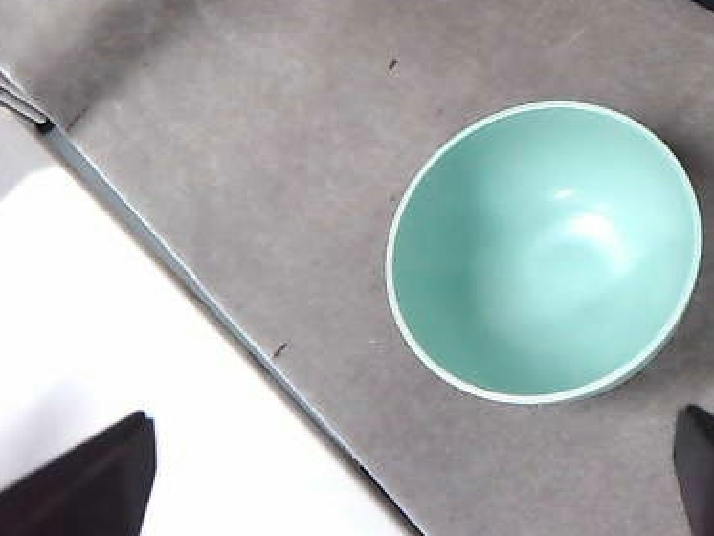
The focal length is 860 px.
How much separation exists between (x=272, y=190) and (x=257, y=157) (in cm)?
2.4

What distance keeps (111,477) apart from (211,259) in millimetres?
349

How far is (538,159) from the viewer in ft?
1.17

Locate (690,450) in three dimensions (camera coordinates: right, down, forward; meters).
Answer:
(0.044, 0.024, 0.114)

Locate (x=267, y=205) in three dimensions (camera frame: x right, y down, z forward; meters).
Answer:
(-0.047, -0.032, 0.450)

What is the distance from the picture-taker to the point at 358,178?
1.412 ft

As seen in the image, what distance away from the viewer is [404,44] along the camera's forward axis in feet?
1.46

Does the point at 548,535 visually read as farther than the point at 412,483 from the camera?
No

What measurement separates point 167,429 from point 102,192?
16.0 centimetres

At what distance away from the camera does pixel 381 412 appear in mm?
383

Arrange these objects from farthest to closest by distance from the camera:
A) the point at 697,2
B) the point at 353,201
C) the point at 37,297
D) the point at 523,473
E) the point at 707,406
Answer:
the point at 37,297, the point at 353,201, the point at 697,2, the point at 523,473, the point at 707,406

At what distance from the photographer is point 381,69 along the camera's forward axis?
0.45 metres

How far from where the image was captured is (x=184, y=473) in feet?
1.37

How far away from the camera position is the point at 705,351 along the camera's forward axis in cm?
33.1

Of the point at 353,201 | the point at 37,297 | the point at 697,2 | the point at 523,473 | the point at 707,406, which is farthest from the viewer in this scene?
the point at 37,297

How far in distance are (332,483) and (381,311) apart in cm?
7.9

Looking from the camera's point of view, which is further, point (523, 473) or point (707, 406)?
point (523, 473)

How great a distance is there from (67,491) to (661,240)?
10.79 inches

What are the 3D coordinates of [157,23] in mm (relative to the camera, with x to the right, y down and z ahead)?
(-122, -151, 536)

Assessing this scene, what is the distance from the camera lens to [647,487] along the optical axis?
12.77 inches

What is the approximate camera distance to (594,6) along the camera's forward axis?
40.2cm

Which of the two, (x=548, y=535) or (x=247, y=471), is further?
(x=247, y=471)

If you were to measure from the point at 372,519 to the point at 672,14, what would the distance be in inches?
10.28
